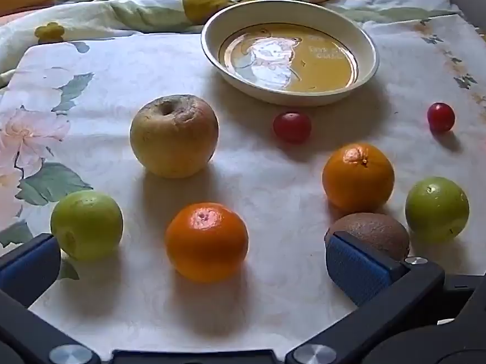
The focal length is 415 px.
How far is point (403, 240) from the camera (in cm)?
25.3
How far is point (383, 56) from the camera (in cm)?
46.3
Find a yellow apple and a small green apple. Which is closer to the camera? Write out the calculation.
Yellow apple: pixel (174, 136), depth ~ 30.6 cm
Small green apple: pixel (86, 224), depth ~ 26.7 cm
Comparison: 26.7 < 30.6
Closer to the camera: small green apple
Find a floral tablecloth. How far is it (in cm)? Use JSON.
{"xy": [265, 299], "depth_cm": 26.6}
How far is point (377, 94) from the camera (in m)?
0.414
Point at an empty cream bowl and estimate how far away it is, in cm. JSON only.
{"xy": [290, 53], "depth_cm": 45.8}
